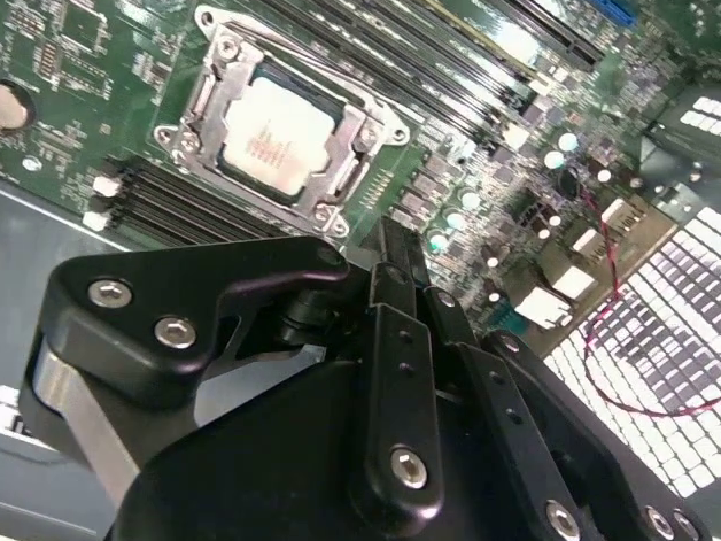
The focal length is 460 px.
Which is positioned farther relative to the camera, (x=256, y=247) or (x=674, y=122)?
(x=674, y=122)

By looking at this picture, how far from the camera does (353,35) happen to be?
0.622 feet

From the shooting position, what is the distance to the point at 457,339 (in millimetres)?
108

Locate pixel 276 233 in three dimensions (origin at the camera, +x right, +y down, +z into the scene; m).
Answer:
(-0.044, -0.019, 0.240)

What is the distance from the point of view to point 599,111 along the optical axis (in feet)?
0.67

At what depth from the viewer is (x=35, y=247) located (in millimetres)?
233

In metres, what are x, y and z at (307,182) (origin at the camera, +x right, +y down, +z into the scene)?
(-0.026, -0.042, 0.218)

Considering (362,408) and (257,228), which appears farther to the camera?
(257,228)

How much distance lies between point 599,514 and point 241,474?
2.70 inches

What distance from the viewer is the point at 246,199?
0.23m

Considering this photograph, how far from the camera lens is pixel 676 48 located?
0.19 meters

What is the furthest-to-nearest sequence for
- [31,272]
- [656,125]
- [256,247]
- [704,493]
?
1. [31,272]
2. [656,125]
3. [704,493]
4. [256,247]

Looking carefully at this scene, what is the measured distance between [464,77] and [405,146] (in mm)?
39

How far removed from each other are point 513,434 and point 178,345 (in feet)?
0.19

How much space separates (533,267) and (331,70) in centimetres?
14.1

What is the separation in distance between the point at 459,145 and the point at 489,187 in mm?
27

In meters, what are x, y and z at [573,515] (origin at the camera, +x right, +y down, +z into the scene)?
(0.032, 0.037, 0.068)

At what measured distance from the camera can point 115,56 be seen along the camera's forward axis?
7.78 inches

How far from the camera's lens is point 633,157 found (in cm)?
21.5

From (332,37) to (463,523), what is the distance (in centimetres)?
18.6

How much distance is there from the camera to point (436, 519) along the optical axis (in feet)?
0.21

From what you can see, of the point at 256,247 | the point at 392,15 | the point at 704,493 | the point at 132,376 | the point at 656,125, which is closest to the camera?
the point at 132,376

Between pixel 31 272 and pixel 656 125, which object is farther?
pixel 31 272
